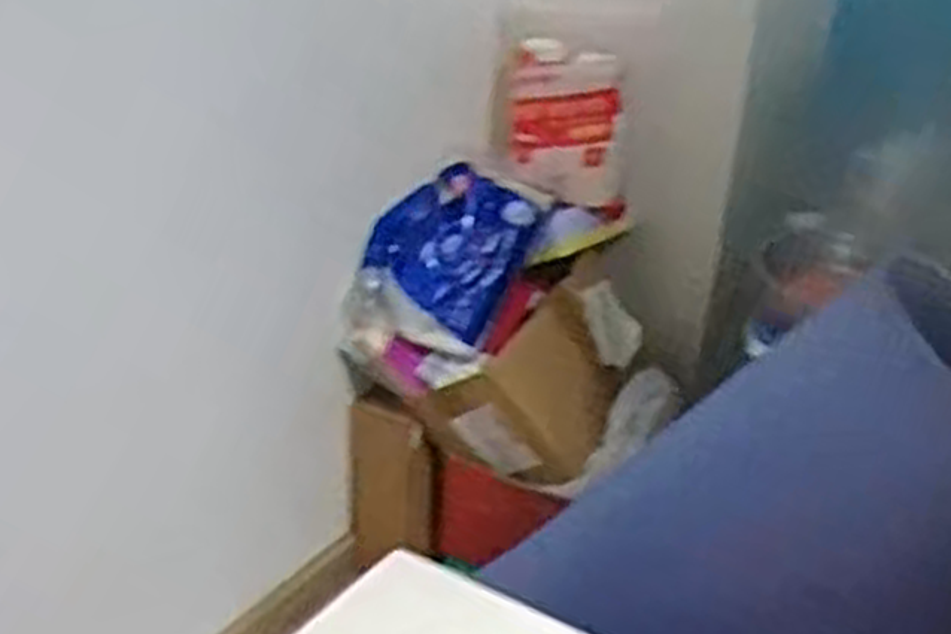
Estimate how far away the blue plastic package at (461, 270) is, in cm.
135.5
